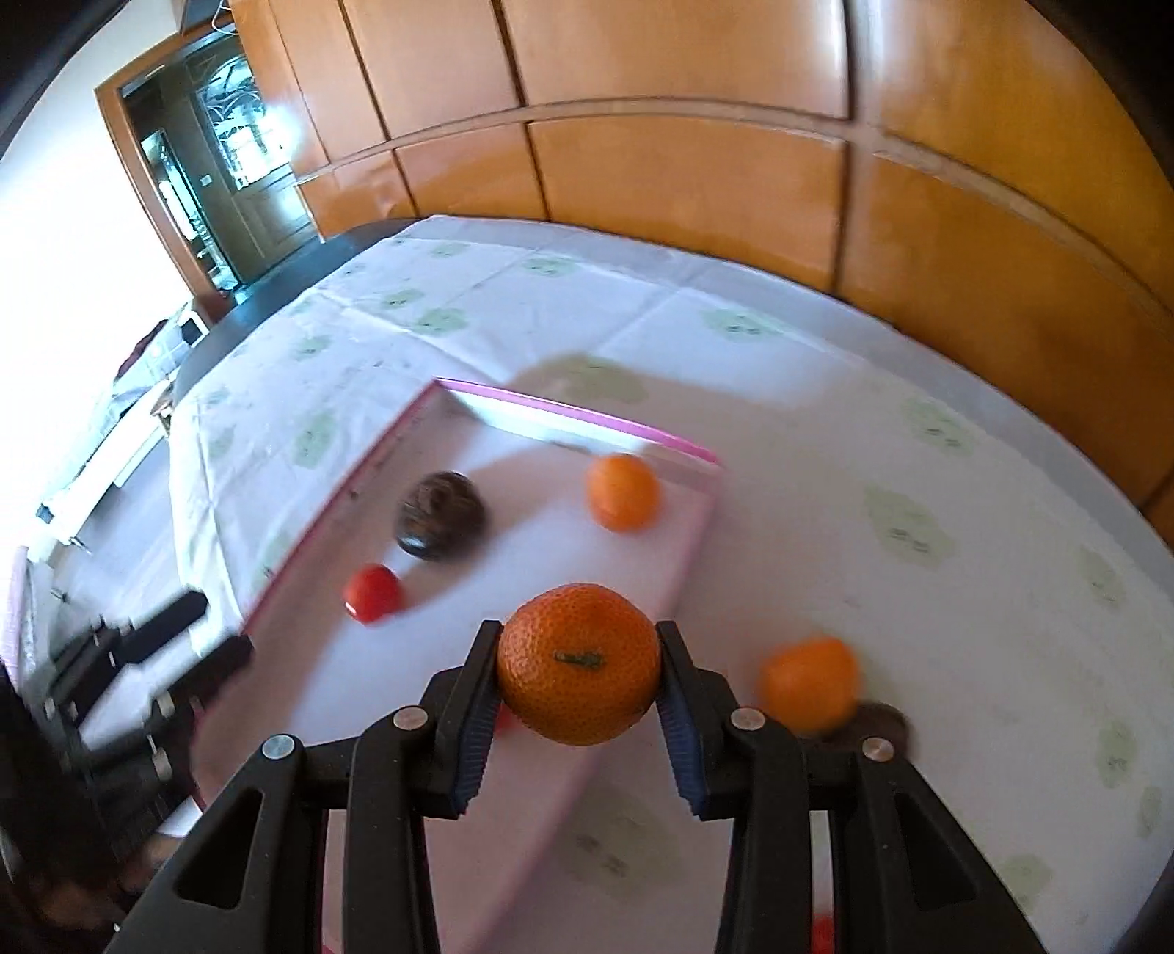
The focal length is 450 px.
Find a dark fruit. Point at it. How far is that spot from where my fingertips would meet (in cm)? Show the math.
Where the fingertips would meet: pixel (581, 636), depth: about 12.9 cm
Dark fruit: pixel (442, 518), depth: about 21.2 cm
Ahead = object depth - fingertip depth = 21.2 - 12.9 = 8.3 cm
Right of the fingertips: about -6.7 cm
Down from the fingertips: about -3.4 cm
Straight-line distance = sqrt(ahead^2 + right^2 + down^2) = sqrt(8.3^2 + (-6.7)^2 + (-3.4)^2) = 11.2 cm
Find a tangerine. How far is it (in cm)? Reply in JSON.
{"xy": [577, 654], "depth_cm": 9.3}
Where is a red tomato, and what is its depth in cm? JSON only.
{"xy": [373, 594], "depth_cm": 19.9}
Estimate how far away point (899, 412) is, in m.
0.238
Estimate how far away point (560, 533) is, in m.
0.227
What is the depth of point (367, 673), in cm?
19.9
